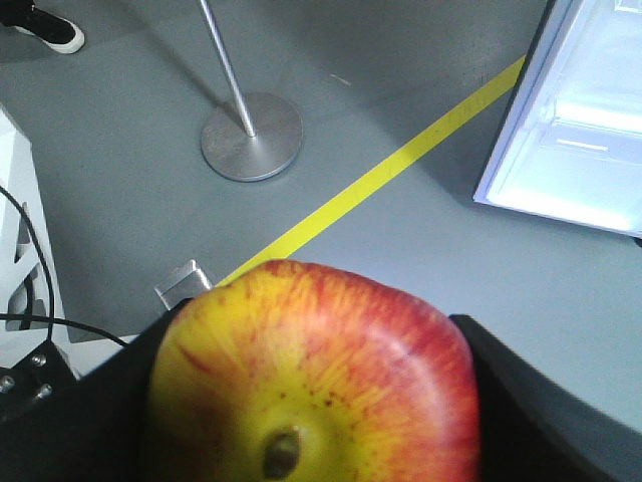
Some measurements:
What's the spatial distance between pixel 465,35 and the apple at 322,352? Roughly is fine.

1.55 m

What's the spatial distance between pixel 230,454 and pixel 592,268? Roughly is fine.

1.23 m

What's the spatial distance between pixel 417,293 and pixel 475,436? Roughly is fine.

1.08 m

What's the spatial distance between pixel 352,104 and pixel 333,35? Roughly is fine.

0.27 m

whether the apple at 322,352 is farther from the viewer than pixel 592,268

no

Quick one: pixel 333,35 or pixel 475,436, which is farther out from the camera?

pixel 333,35

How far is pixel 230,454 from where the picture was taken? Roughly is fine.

0.09 m

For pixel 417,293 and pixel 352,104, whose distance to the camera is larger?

pixel 352,104

